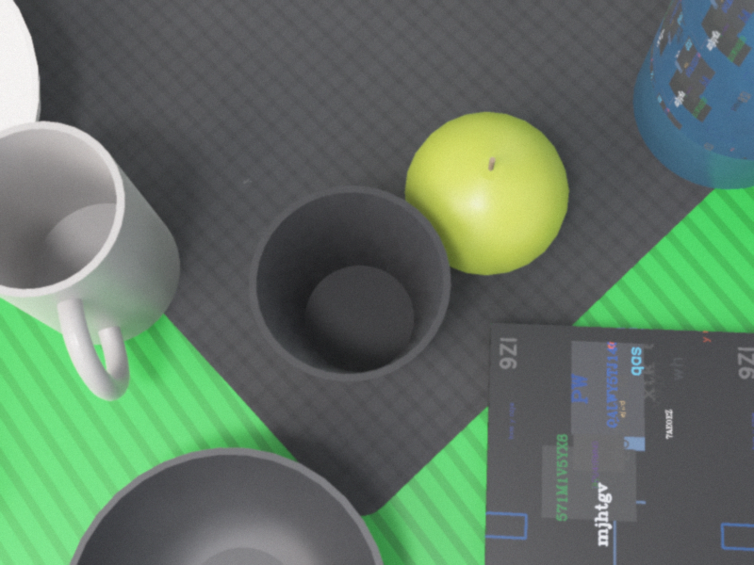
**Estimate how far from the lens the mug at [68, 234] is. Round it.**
51cm.

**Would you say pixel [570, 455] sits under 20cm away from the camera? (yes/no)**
No.

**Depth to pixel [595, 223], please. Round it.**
51cm.

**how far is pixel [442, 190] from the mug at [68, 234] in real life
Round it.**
19cm.

